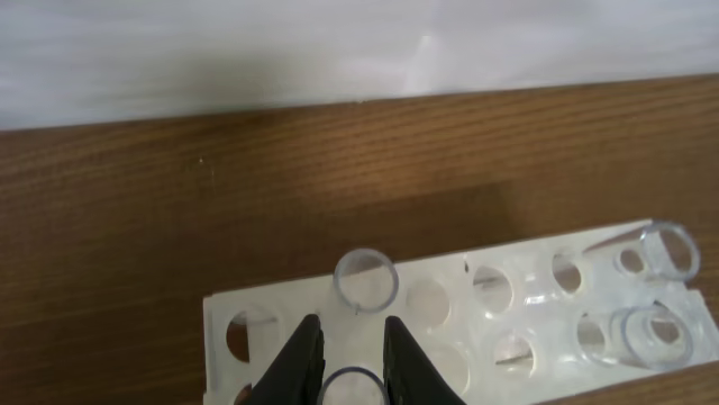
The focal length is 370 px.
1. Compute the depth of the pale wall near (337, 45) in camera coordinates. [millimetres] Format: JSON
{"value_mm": 225}
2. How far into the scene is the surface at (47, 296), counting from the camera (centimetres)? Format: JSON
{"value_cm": 20.1}
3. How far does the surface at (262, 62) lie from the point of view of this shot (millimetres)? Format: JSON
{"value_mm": 228}
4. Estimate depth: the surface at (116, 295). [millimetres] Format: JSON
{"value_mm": 204}
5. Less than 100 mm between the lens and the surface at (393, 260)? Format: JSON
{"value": false}
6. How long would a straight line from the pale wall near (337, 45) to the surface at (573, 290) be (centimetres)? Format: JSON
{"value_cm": 18.3}
